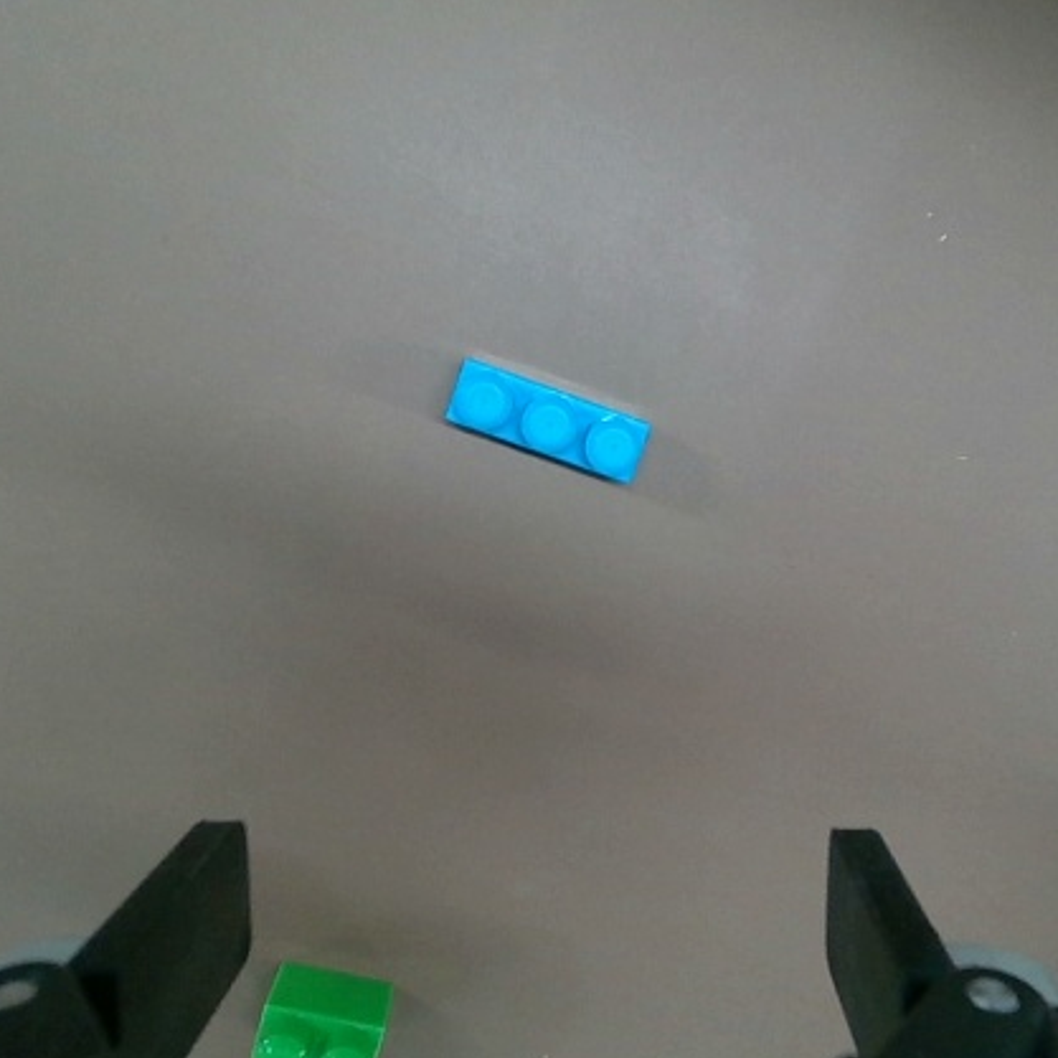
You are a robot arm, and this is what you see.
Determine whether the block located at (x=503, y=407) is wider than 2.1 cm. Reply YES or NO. YES
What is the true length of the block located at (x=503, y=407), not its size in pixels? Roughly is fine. 9 cm
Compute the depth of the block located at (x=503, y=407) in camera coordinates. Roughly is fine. 46 cm
